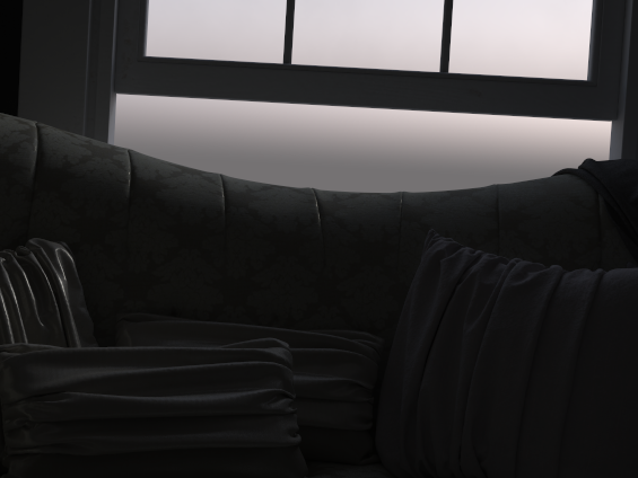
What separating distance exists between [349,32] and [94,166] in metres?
0.92

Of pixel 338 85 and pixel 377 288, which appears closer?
pixel 377 288

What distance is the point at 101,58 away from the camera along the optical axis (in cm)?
263

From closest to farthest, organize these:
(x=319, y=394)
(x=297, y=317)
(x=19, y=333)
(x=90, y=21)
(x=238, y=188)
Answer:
(x=19, y=333), (x=319, y=394), (x=297, y=317), (x=238, y=188), (x=90, y=21)

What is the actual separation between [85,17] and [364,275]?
1081mm

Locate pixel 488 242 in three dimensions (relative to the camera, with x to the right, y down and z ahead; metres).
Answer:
(0.36, 0.01, 2.14)

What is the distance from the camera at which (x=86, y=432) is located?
5.15ft

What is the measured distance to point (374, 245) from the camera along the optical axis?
2.14 m

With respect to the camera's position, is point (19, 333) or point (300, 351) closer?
point (19, 333)

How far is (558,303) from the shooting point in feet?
5.93

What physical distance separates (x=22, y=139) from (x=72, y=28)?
0.59m

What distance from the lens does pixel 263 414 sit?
1705 millimetres

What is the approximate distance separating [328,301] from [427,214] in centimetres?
30

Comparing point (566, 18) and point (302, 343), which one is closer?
point (302, 343)

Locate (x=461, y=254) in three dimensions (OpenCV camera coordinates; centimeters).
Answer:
(28, 3, 198)

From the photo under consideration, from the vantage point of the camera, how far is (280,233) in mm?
2133

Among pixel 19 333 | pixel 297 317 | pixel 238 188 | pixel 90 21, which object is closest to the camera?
pixel 19 333

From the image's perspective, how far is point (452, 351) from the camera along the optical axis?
1.87m

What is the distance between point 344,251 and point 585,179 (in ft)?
1.82

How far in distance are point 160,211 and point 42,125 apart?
1.18 ft

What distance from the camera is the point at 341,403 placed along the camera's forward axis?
190 cm

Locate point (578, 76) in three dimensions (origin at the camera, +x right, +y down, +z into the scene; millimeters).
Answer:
(703, -444, 2760)

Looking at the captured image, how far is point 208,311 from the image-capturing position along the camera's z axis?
2060 millimetres
